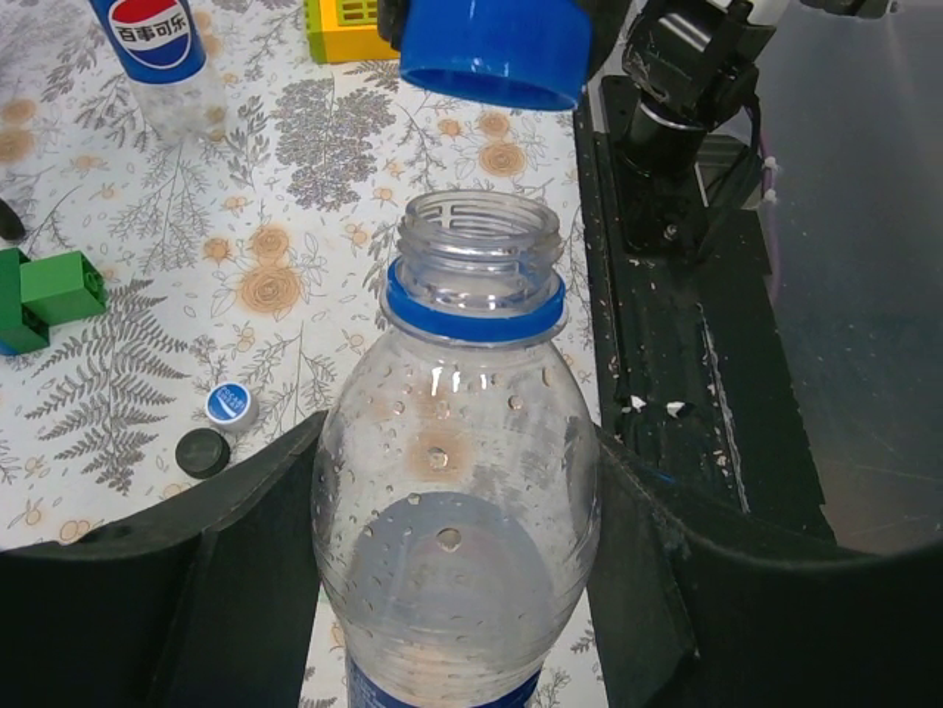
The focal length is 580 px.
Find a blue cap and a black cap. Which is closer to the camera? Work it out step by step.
Blue cap: at (506, 52), depth ≈ 8.0 cm
Black cap: at (201, 453), depth ≈ 35.2 cm
Depths: 8.0 < 35.2
Answer: blue cap
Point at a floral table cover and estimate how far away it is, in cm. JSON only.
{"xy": [240, 250], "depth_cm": 43.2}
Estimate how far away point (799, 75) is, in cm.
56.3
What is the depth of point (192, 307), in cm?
40.8
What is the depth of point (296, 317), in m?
0.409
